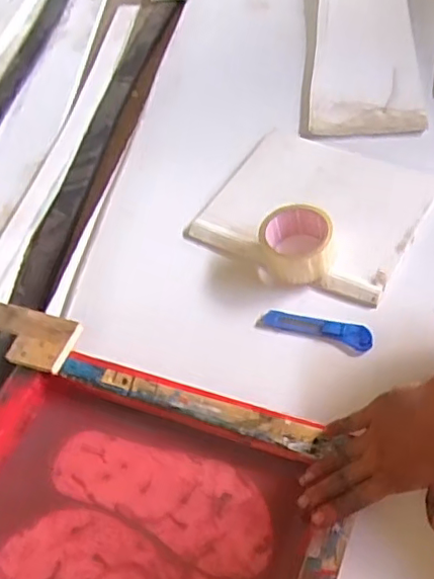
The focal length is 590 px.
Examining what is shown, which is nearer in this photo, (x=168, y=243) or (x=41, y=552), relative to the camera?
(x=41, y=552)

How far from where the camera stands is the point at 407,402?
0.496m

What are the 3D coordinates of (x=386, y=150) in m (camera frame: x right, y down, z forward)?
(0.253, -0.206, 0.854)

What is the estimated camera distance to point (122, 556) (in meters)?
0.593

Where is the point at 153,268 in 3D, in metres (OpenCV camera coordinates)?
(-0.079, -0.027, 0.800)

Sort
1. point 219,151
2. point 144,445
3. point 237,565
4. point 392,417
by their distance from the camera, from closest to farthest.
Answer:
point 392,417 → point 237,565 → point 144,445 → point 219,151

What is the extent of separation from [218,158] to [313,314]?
1.373 feet

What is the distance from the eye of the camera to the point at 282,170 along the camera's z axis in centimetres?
83.2

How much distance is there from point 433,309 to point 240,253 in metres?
0.259

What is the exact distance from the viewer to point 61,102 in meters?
1.132

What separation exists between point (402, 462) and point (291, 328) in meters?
0.238

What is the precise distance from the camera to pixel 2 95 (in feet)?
3.900

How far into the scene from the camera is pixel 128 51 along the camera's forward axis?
1252 mm

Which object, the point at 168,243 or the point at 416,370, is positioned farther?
the point at 168,243

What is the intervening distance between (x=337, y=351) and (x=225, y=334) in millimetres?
143

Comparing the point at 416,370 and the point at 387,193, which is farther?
the point at 387,193

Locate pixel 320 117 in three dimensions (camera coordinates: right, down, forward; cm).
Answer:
(15.8, -25.7, 88.3)

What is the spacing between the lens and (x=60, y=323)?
0.706m

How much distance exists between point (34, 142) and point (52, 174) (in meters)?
0.121

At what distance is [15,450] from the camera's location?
664mm

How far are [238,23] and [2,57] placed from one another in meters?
0.492

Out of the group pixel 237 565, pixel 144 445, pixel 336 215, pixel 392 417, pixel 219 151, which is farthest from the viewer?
pixel 219 151

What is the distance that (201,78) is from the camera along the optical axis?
3.483ft
